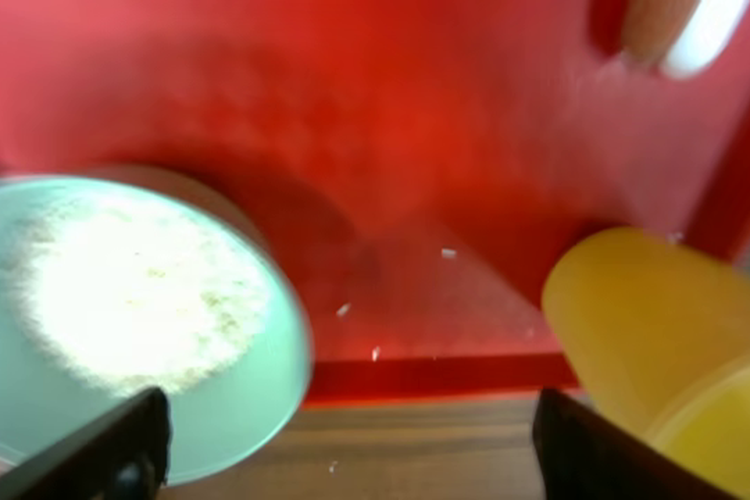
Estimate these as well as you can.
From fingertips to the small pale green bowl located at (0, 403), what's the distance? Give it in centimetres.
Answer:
14.4 cm.
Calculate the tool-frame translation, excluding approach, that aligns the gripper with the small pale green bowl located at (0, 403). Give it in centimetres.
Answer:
Left 12.7 cm; down 4.8 cm.
